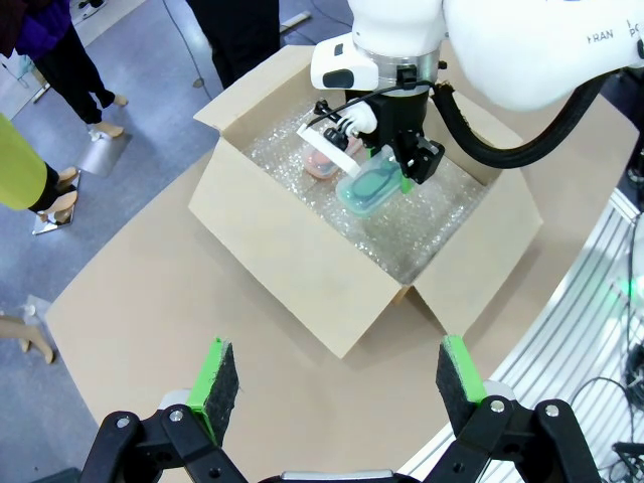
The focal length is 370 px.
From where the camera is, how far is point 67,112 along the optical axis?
2010mm

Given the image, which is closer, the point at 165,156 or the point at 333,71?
the point at 333,71

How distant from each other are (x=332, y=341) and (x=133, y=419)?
38.9cm

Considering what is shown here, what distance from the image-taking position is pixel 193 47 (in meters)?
2.065

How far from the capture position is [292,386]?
483mm

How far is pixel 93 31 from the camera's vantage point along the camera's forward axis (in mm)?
2258

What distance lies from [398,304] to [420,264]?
67 millimetres

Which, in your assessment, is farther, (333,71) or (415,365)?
(415,365)

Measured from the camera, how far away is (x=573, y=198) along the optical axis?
0.542 m

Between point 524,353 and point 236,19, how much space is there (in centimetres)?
119.3

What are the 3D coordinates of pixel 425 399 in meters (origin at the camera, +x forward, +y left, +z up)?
(0.461, -0.143, -0.211)

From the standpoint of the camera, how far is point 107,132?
1.808 m

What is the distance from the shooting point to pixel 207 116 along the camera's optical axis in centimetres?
58.5

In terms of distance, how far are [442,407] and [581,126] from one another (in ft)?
2.022

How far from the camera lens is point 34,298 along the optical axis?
1514mm

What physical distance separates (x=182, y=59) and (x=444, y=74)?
2.002m

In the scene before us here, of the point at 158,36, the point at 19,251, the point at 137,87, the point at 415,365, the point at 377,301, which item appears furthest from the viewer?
the point at 158,36

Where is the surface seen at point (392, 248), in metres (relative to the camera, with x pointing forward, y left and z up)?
(0.532, -0.105, -0.001)

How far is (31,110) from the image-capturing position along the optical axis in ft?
6.891

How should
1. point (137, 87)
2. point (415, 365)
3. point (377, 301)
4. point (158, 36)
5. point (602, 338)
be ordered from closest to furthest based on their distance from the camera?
point (377, 301)
point (415, 365)
point (602, 338)
point (137, 87)
point (158, 36)

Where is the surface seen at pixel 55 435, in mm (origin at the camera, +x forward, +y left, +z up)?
(1284, 1319, -932)

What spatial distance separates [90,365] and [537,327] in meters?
0.824

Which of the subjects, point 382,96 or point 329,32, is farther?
point 329,32
